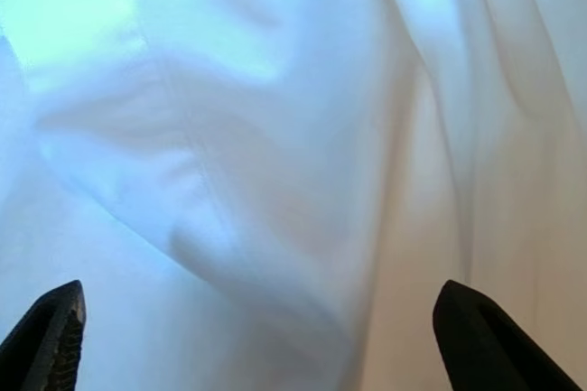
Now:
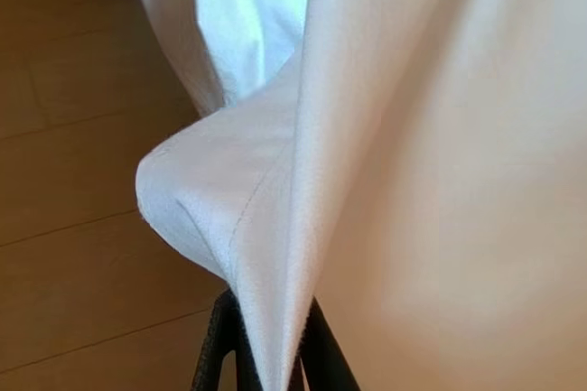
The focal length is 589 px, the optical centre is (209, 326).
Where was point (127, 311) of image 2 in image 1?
out of view
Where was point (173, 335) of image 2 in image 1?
out of view
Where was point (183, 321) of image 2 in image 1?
out of view
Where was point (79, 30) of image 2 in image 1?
out of view
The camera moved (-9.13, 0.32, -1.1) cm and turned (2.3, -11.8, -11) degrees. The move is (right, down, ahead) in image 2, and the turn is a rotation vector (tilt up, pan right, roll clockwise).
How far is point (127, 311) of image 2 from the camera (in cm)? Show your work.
In image 1: out of view, so can't triangulate
Estimated depth ~ 83.1 cm
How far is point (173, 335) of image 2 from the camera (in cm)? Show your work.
In image 1: out of view, so can't triangulate
Estimated depth ~ 82.3 cm
